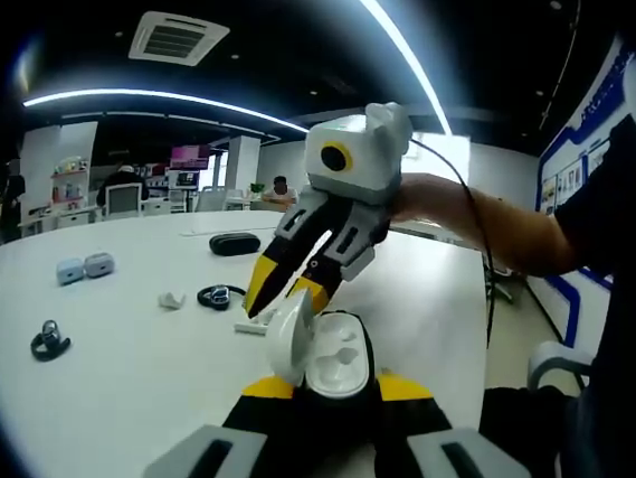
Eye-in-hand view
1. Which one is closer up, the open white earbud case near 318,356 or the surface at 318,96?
The open white earbud case near 318,356
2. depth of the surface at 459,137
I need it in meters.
3.684 meters
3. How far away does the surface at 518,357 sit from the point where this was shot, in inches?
40.7 inches
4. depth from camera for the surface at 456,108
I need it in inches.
115.2 inches
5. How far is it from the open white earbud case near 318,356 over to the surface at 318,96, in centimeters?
438.7 centimeters
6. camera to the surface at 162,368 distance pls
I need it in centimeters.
10.5 centimeters
